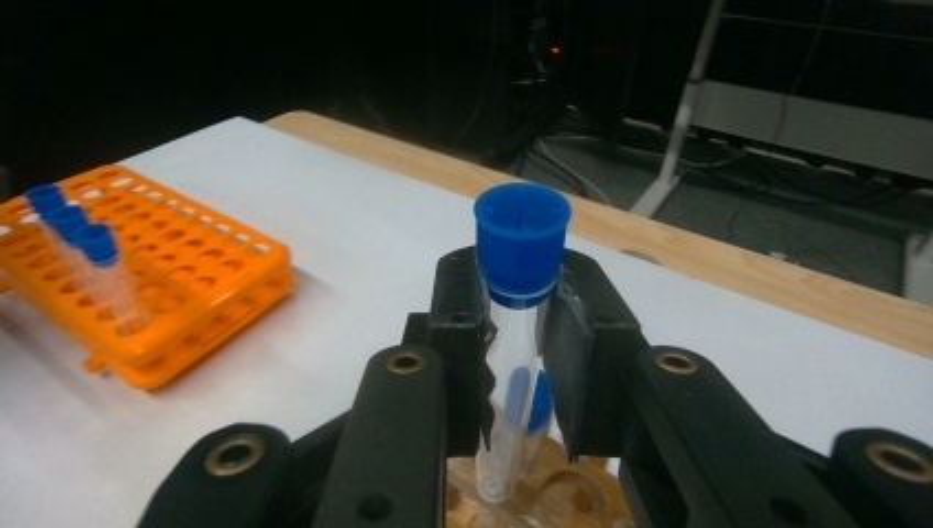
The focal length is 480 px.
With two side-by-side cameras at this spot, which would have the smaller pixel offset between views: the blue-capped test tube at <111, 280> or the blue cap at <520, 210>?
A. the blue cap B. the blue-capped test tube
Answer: B.
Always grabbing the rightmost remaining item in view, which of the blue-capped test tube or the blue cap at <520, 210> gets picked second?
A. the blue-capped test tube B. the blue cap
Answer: A.
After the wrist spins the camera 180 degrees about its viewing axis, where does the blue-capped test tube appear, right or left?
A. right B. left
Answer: A.
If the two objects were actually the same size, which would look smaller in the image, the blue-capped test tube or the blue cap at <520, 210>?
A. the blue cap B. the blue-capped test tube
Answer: B.
